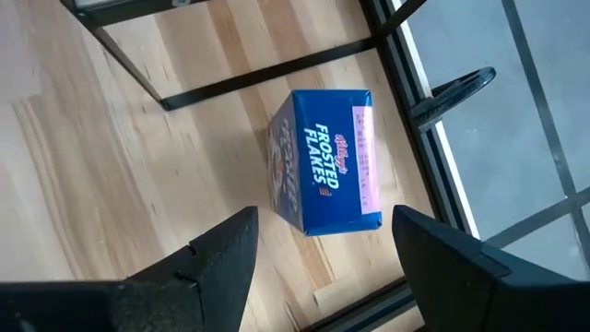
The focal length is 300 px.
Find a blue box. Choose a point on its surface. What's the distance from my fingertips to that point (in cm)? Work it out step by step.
Where the fingertips would meet: pixel (328, 217), depth ≈ 10.9 cm
Blue box: pixel (323, 166), depth ≈ 14.5 cm
Ahead = object depth - fingertip depth = 14.5 - 10.9 = 3.6 cm
Right of the fingertips ≈ 0.1 cm
Down from the fingertips ≈ -1.9 cm
Total distance = sqrt(ahead^2 + right^2 + down^2) = sqrt(3.6^2 + 0.1^2 + (-1.9)^2) = 4.1 cm
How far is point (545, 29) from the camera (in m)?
1.485
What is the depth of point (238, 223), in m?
0.090
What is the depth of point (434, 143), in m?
0.288
